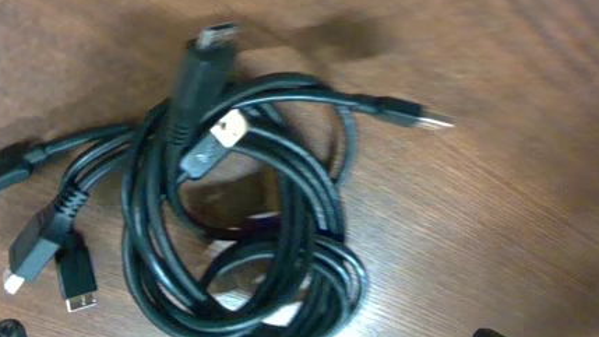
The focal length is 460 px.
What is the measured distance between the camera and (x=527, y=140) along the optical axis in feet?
0.873

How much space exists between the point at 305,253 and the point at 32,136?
0.128 metres

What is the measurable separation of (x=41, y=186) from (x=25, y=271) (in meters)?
0.038

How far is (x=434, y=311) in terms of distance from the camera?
11.05 inches

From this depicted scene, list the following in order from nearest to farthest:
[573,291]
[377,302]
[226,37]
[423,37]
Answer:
1. [226,37]
2. [423,37]
3. [377,302]
4. [573,291]

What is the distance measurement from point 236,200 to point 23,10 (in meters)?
0.120

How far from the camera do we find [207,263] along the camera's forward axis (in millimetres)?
223

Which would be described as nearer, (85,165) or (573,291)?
(85,165)

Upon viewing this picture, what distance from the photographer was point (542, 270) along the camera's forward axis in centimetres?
30.0

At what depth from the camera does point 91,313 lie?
0.210 meters

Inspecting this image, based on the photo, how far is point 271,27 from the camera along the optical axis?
0.664 feet

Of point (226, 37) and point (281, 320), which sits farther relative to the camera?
point (281, 320)

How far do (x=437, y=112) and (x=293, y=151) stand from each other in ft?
0.282

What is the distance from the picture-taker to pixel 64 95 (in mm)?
181

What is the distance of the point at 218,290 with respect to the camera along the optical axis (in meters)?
0.228

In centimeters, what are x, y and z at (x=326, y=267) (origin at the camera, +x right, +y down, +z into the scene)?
(1.2, 4.7, 21.5)

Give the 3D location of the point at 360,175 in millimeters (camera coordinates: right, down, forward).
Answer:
(31, 4, 238)

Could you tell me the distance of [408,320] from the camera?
0.907ft

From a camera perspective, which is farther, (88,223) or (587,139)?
(587,139)

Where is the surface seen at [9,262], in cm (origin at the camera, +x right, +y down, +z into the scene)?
(-11.9, 3.8, 17.3)

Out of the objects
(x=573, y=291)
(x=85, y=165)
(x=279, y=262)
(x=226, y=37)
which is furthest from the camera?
(x=573, y=291)

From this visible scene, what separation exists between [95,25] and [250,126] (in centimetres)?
7.5

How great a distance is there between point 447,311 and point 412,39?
0.164 m
